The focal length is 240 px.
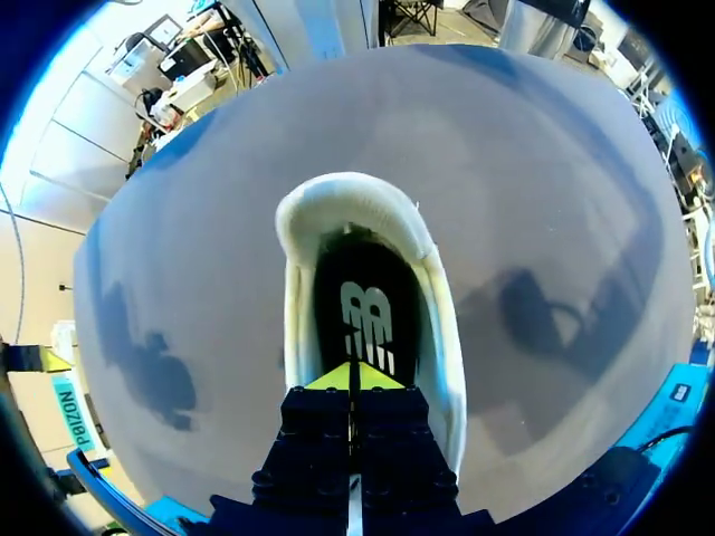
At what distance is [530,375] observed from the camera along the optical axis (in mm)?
151

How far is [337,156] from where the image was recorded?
0.636 ft

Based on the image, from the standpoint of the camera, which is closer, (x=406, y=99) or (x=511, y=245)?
(x=511, y=245)

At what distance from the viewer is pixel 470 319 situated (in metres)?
0.165

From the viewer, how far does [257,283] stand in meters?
0.193

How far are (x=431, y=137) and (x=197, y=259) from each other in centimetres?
26.1

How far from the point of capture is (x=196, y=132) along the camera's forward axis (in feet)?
0.761

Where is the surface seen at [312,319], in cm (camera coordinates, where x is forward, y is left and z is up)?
(10.1, 1.9, -2.0)

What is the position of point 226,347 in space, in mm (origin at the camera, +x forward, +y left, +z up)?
(192, 123, -70)

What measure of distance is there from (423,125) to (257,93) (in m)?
0.219

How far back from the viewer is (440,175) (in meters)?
0.179

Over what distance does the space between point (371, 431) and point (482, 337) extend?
13.5cm

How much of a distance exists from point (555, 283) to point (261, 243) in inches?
10.50

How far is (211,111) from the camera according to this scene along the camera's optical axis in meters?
0.233

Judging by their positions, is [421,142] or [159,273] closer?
[421,142]

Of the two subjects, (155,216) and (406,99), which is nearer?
(406,99)

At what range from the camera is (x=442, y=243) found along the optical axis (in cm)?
17.4
